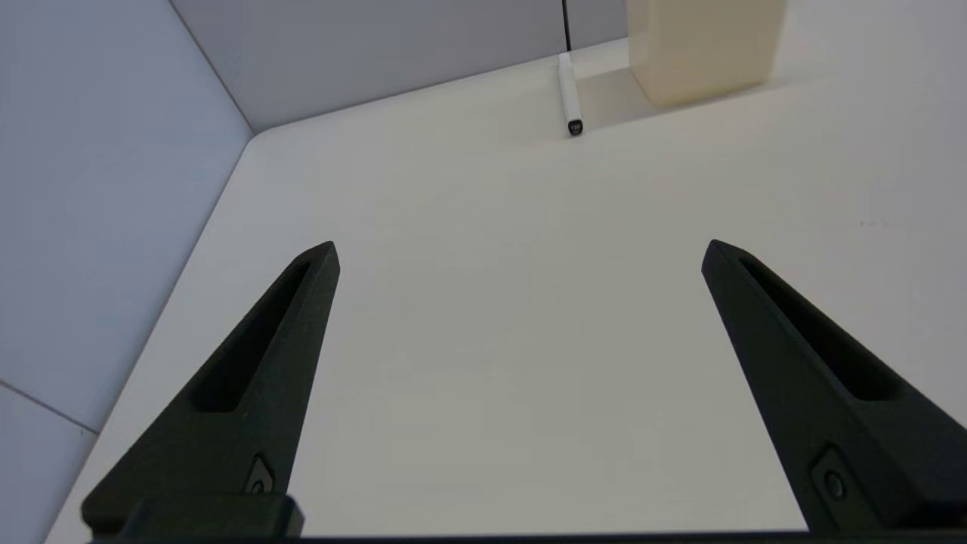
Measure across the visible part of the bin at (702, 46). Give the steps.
Physical size ≈ 12.6 cm
Edge pixels: (628, 53), (776, 53)
Apparent size = 776 − 628 = 148 px
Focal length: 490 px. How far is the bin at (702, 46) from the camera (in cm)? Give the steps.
Depth = focal length × physical size ÷ apparent size = 490 × 12.6 ÷ 148 = 41.7 cm
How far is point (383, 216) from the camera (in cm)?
43.7
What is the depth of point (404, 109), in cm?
57.3
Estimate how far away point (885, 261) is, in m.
0.288
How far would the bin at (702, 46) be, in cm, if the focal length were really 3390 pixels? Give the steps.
Depth = focal length × physical size ÷ apparent size = 3390 × 12.6 ÷ 148 = 288.6 cm
